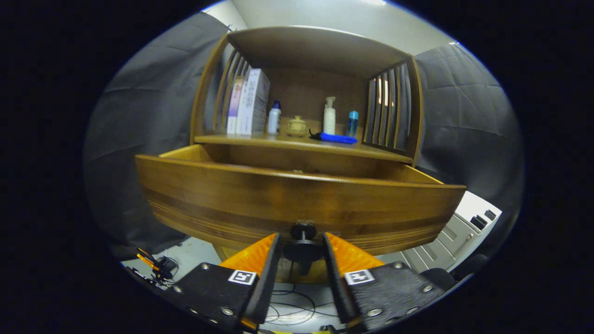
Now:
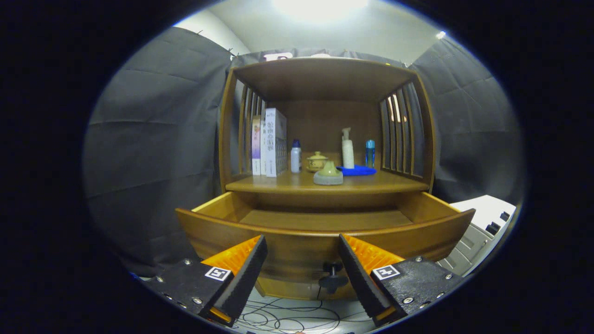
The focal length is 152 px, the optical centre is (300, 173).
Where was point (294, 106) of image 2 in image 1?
[280, 73]
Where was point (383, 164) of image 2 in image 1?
[364, 138]
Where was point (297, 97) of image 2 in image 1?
[285, 64]
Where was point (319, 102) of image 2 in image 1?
[306, 72]
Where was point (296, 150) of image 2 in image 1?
[275, 111]
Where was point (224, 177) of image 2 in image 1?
[195, 132]
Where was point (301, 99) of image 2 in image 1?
[289, 66]
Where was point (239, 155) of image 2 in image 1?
[215, 111]
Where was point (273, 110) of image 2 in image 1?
[257, 70]
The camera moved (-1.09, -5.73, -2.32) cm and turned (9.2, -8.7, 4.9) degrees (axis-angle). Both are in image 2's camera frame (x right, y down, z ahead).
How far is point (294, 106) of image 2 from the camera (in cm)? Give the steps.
Same point in image 1: (280, 73)
Lens distortion: too large to triangulate
Depth ≈ 62.9 cm
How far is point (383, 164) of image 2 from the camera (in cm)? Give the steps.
Same point in image 1: (364, 138)
Lens distortion: too large to triangulate
Depth ≈ 60.7 cm
